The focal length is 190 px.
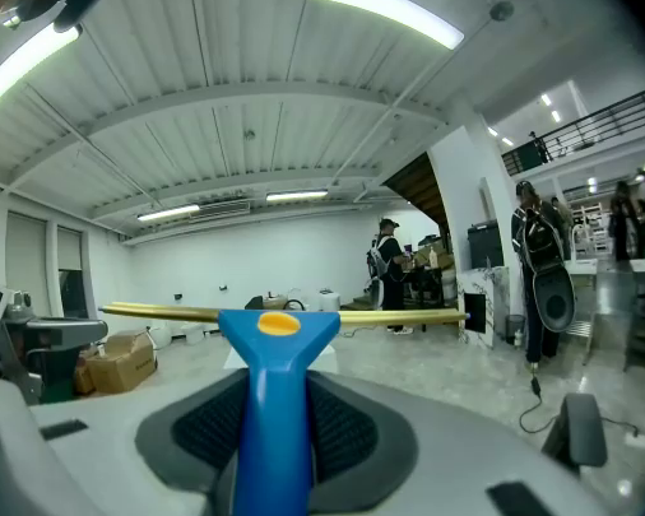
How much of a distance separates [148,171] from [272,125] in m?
1.784

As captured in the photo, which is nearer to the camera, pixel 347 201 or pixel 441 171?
pixel 441 171

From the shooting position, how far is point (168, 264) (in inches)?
138.07

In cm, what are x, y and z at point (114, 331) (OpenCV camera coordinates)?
(-380.7, 131.1, 211.3)

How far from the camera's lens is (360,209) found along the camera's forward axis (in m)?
5.185

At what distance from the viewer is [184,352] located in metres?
2.642

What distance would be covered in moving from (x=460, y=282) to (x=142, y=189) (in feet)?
14.118

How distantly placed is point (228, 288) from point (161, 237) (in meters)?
1.959

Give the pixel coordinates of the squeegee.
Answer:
[267,348]

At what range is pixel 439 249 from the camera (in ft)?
9.864

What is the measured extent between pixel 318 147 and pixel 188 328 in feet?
13.406

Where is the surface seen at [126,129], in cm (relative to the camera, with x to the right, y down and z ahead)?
(-184.8, -140.1, 114.0)

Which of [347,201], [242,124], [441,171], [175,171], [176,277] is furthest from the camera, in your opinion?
[347,201]

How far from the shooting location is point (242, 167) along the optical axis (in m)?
2.676

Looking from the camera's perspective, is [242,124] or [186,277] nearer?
[242,124]

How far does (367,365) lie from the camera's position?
190.3 centimetres

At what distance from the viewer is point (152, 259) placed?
11.067 ft

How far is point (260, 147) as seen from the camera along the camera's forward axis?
2.341m
